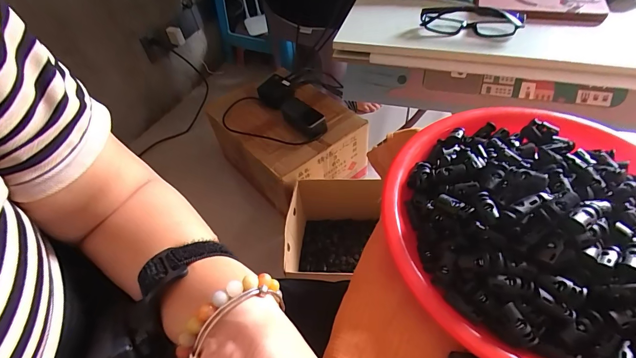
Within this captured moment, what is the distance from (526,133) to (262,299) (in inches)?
12.08

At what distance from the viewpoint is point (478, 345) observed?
0.724 feet

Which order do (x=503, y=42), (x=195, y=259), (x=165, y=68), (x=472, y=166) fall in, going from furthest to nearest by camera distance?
1. (x=165, y=68)
2. (x=503, y=42)
3. (x=472, y=166)
4. (x=195, y=259)

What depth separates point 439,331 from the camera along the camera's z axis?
9.53 inches

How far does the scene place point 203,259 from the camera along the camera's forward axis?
0.23 m

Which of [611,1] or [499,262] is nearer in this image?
[499,262]

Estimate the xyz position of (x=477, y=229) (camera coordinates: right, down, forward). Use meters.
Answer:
(0.116, 0.037, 0.243)

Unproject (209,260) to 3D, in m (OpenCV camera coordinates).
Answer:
(-0.076, 0.056, 0.233)

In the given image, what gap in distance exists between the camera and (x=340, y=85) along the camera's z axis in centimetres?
102.0

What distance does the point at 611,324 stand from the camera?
0.706 ft

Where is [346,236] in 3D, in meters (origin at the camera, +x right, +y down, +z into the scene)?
(0.069, 0.137, 0.805)

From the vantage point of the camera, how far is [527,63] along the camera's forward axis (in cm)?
43.6

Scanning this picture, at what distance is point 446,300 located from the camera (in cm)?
24.1

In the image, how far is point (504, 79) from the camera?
0.54 meters

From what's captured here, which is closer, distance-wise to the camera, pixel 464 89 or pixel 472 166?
pixel 472 166

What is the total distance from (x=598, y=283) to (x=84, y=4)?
1.21 m

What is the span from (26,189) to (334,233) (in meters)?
0.68

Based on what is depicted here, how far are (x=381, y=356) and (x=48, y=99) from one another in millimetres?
266

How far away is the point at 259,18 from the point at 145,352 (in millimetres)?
1278

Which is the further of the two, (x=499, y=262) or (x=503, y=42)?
(x=503, y=42)

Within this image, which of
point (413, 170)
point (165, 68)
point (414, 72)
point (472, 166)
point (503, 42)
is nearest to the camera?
point (472, 166)

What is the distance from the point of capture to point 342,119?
87.0cm

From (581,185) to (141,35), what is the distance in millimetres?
1215
